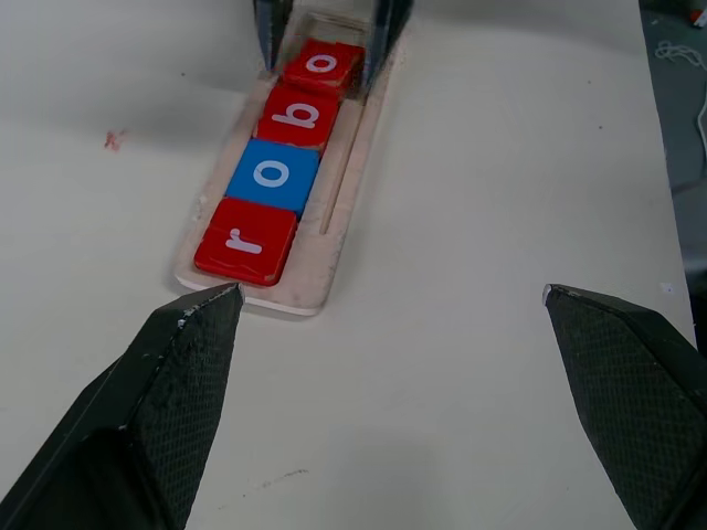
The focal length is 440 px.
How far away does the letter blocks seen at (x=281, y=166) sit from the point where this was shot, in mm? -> 177 millimeters
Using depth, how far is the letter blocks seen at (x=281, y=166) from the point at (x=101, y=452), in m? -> 0.137 meters
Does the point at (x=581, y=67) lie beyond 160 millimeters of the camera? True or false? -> true
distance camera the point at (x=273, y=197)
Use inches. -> 6.7 inches
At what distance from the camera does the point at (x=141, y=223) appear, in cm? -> 16.6 centimeters
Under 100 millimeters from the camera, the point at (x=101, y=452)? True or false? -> true
